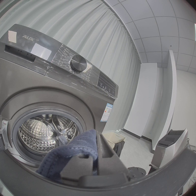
> Could you tell me how far apart the drum at 44,132 and the spot at pixel 116,42 really are?
184.1 centimeters
> Could you tell me how far apart the spot at pixel 66,89 and the spot at pixel 153,118 really are?
269.7 centimeters
> Could you tell me how far apart the spot at pixel 47,137 and the spot at pixel 37,100 really are?
46.6 centimeters
> Could you tell me how far apart the spot at pixel 81,94 and the spot at pixel 70,38 really are?
87.2 centimeters
> Depth estimate for the spot at pixel 66,89, please.
20.4 centimeters
